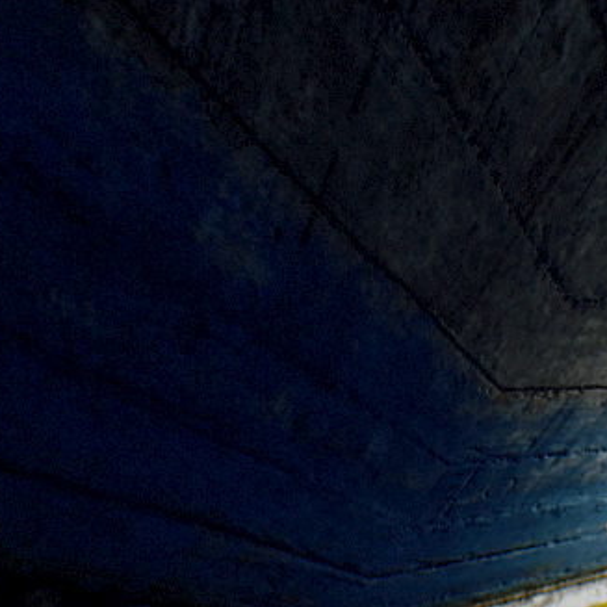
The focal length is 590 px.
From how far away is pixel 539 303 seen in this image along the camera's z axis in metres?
1.36

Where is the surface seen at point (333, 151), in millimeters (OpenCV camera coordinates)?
(51, -249, 937)

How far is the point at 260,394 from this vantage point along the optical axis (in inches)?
52.4

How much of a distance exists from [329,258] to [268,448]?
0.57 m

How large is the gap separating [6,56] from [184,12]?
22cm

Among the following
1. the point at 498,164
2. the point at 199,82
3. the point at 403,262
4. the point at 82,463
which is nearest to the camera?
the point at 199,82

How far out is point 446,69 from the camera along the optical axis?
872mm

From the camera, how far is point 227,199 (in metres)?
0.96

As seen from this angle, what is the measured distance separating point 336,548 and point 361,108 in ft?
4.89

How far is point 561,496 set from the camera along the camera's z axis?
7.23 feet

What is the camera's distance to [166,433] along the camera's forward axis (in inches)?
52.8

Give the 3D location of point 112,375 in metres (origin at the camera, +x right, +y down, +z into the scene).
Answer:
(-0.34, 0.12, 1.18)

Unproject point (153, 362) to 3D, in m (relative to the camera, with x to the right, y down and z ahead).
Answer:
(-0.27, 0.10, 1.18)

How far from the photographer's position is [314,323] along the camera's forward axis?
1.22 meters

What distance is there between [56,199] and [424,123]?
1.86 feet

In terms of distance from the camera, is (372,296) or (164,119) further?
(372,296)

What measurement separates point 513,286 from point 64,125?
3.08ft

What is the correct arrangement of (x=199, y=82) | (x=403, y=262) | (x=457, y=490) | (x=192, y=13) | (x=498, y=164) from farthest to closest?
(x=457, y=490) > (x=403, y=262) > (x=498, y=164) > (x=199, y=82) > (x=192, y=13)

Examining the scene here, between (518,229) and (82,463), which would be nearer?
(518,229)

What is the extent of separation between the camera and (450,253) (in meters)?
1.17

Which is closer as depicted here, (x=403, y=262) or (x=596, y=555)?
(x=403, y=262)

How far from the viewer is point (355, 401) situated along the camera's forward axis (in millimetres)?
1440

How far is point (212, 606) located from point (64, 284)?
4.42 ft
